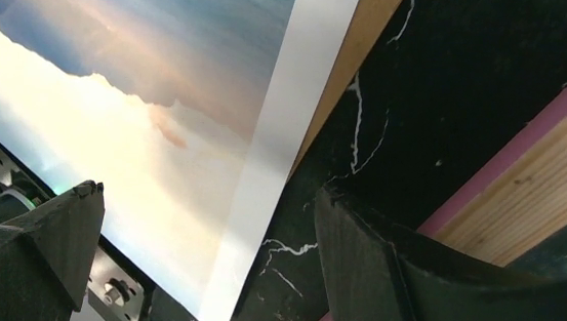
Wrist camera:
From the viewpoint of this photo, the surface at 510,278 is 7.5 cm away.
Out of the surface at 513,274 and the surface at 267,119, closest to the camera is the surface at 513,274.
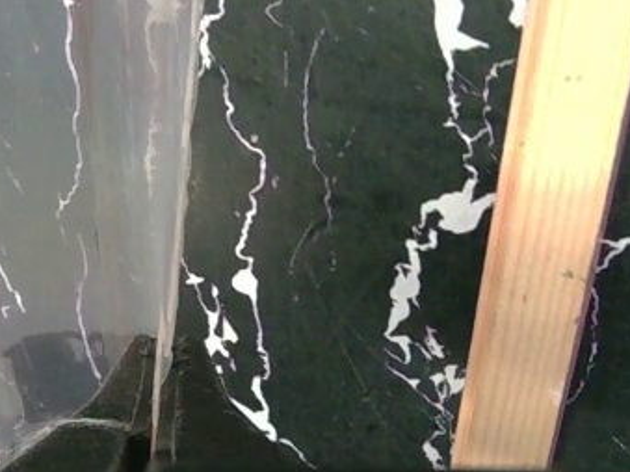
From the viewpoint of this photo, the surface at 183,391 is 10.9 cm away.
Out of the surface at 525,229 and the surface at 240,350, closest to the camera is the surface at 525,229.
